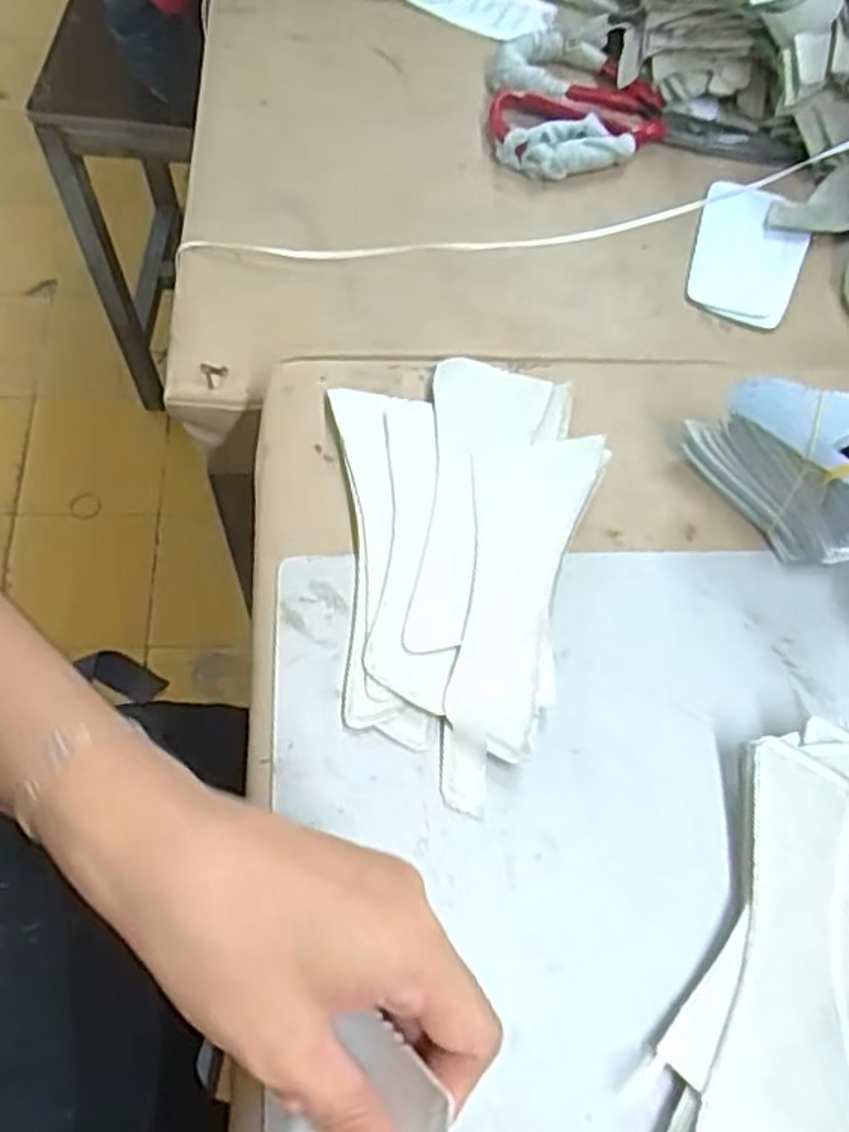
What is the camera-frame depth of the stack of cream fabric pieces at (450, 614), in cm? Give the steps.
Edges: (453, 357), (475, 814)
Physical span across the line of sight ~ 21.1 cm
Apparent span = sqrt((475 - 453)**2 + (814 - 357)**2) = 458 px
Focal length ~ 870 px
Depth = focal length * physical span / apparent span = 870 * 21.1 / 458 = 40.1 cm
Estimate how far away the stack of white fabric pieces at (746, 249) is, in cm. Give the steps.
Edges: (769, 192), (726, 321)
Physical span across the line of sight ~ 8.4 cm
Apparent span = sqrt((769 - 726)**2 + (321 - 192)**2) = 136 px
Depth = focal length * physical span / apparent span = 870 * 8.4 / 136 = 53.7 cm
